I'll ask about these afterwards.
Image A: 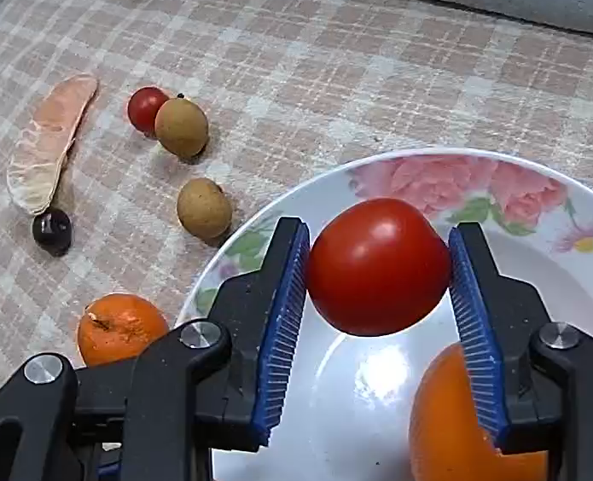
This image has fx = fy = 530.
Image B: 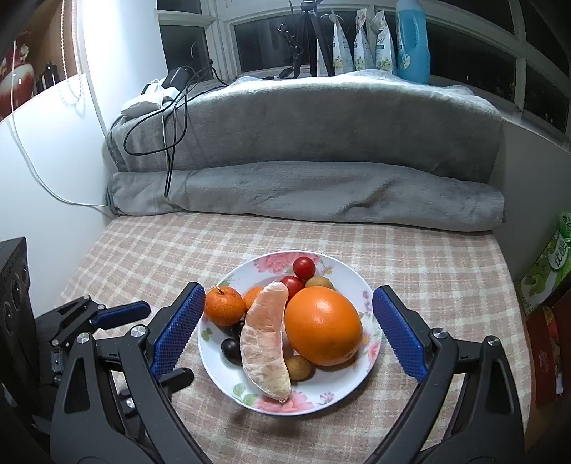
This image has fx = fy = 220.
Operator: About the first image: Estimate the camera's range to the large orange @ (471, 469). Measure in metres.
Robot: Along the camera's viewing axis, the large orange @ (471, 469) is 0.114 metres out.
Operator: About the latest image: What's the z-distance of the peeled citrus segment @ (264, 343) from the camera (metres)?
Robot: Relative to the camera, the peeled citrus segment @ (264, 343) sits at a depth of 0.169 metres.
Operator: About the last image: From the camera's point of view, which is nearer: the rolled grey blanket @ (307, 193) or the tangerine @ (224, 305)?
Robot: Of the rolled grey blanket @ (307, 193) and the tangerine @ (224, 305), the camera is closer to the tangerine.
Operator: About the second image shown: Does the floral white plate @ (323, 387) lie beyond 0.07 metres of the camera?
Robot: Yes.
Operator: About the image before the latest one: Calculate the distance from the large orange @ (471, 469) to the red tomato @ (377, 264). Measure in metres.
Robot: A string stretched from the large orange @ (471, 469) to the red tomato @ (377, 264) would measure 0.056 metres.
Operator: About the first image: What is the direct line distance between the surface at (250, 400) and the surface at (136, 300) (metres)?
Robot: A straight line from the surface at (250, 400) to the surface at (136, 300) would be 0.151 metres long.
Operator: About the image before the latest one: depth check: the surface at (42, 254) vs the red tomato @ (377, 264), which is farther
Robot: Looking at the surface at (42, 254) and the red tomato @ (377, 264), the one further back is the surface at (42, 254).
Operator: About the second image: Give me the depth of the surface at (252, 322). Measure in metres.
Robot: The camera is separated from the surface at (252, 322) by 0.178 metres.
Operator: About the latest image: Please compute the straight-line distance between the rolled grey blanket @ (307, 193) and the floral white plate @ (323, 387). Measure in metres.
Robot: The Euclidean distance from the rolled grey blanket @ (307, 193) to the floral white plate @ (323, 387) measures 0.261 metres.
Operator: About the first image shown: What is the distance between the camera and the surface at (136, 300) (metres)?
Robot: The surface at (136, 300) appears at a camera distance of 0.217 metres.
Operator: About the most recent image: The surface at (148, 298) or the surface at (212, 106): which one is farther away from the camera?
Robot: Measured from the camera, the farther of the surface at (148, 298) and the surface at (212, 106) is the surface at (212, 106).
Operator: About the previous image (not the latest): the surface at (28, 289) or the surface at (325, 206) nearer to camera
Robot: Weighing the surface at (28, 289) against the surface at (325, 206) for camera distance, the nearer is the surface at (325, 206).
